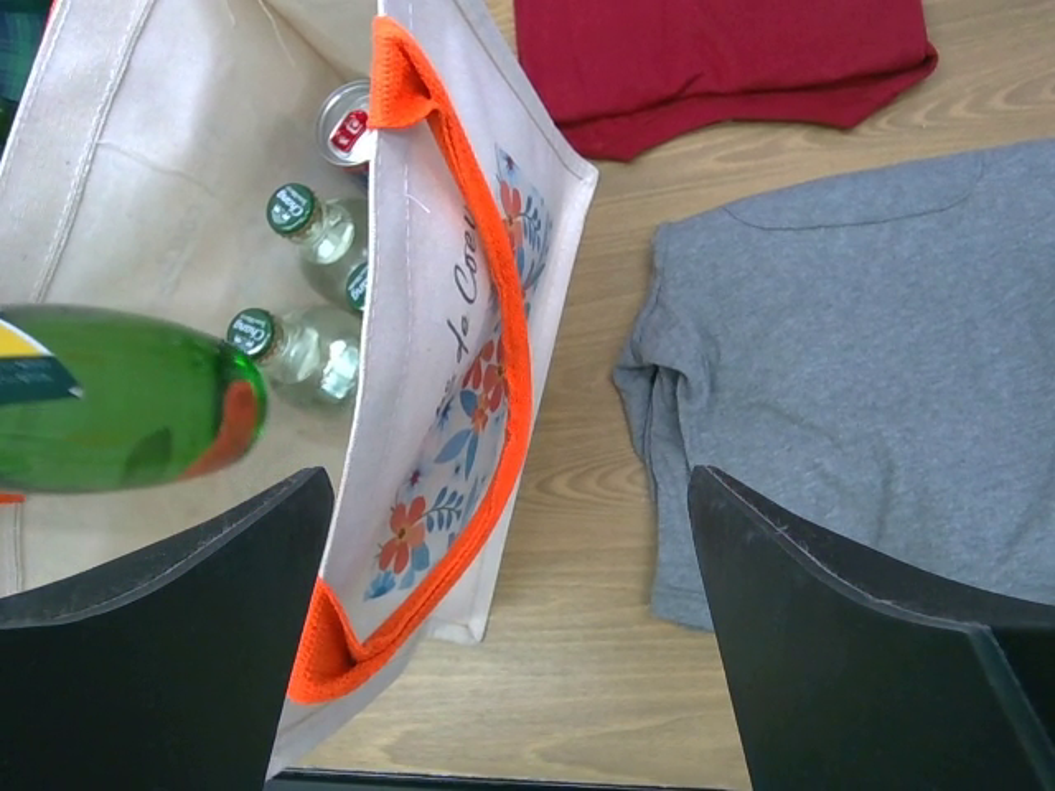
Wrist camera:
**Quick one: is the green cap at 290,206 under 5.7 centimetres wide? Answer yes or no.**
Yes

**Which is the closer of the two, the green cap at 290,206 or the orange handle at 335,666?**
The orange handle

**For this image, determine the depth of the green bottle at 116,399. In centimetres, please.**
21 centimetres

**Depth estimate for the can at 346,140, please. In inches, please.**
14 inches

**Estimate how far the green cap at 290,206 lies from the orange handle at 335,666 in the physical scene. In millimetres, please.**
220 millimetres

